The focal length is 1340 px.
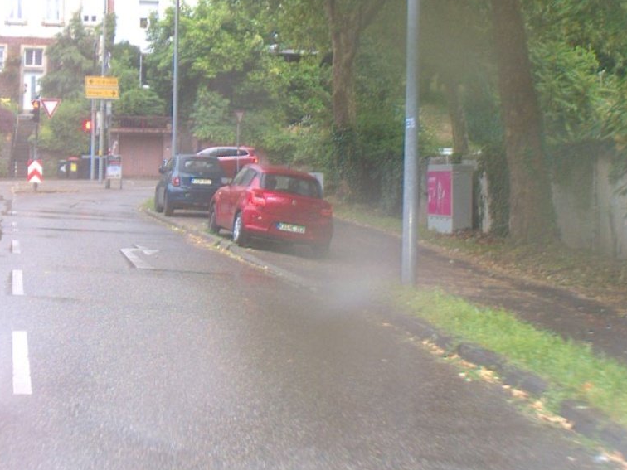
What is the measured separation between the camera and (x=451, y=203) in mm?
32182

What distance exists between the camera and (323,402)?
8.76 m

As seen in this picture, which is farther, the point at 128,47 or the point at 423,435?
the point at 128,47

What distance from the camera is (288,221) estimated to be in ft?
78.3

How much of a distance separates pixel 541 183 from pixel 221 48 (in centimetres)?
4743

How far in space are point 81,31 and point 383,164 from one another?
37.9 metres

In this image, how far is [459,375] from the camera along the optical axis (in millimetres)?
10279

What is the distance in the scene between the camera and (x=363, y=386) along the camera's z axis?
9.53 m

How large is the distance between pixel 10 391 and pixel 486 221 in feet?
78.9

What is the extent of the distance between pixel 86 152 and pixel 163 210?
3501cm

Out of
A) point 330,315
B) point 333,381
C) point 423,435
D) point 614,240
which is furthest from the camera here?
point 614,240

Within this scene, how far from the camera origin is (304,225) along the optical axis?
2395 centimetres

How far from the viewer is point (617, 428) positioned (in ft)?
25.8

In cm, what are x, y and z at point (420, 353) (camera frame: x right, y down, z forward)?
(90, 94, 1141)

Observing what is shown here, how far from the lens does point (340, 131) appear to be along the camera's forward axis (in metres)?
40.0

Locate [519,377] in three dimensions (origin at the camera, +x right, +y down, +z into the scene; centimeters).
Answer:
(148, 97, 984)

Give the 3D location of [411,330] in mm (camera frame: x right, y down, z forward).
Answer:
(931, 857, 12917)

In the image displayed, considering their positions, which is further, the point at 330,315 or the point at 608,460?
the point at 330,315

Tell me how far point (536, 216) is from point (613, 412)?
1706 cm

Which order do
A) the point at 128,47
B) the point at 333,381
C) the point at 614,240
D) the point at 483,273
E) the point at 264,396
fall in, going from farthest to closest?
1. the point at 128,47
2. the point at 614,240
3. the point at 483,273
4. the point at 333,381
5. the point at 264,396

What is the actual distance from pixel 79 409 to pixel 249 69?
65176mm

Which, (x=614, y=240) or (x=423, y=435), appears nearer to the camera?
(x=423, y=435)

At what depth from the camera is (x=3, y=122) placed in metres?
69.5
